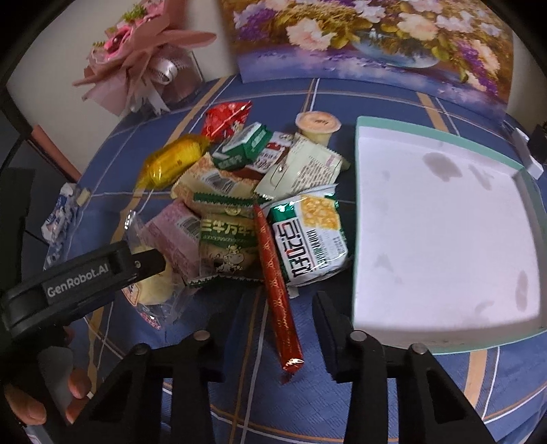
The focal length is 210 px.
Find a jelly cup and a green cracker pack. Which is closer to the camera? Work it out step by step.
Jelly cup: at (318, 126), depth ~ 19.0 cm
Green cracker pack: at (311, 243), depth ~ 14.9 cm
Depths: 14.9 < 19.0
Closer to the camera: green cracker pack
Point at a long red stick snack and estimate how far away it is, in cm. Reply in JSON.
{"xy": [277, 290], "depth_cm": 11.3}
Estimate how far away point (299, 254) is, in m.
0.15
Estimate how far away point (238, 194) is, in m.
0.18
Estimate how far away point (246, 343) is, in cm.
15.3
